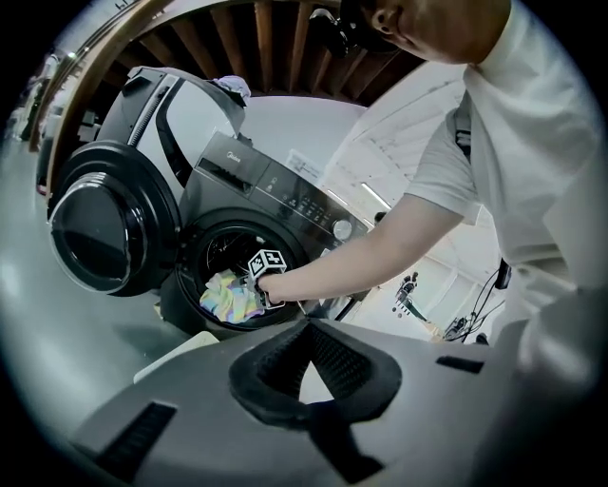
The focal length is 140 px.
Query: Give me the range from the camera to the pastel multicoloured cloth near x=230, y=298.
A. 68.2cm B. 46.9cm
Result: B
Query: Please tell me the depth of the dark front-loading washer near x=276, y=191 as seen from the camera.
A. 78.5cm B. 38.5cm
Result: B
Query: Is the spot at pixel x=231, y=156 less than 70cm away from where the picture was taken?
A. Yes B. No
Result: A
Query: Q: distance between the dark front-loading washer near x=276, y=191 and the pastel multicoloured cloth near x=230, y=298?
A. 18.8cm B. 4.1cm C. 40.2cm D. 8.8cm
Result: C
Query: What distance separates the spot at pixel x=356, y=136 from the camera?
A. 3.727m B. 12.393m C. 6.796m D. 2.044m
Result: D
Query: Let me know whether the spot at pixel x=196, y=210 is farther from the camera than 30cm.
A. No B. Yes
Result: B
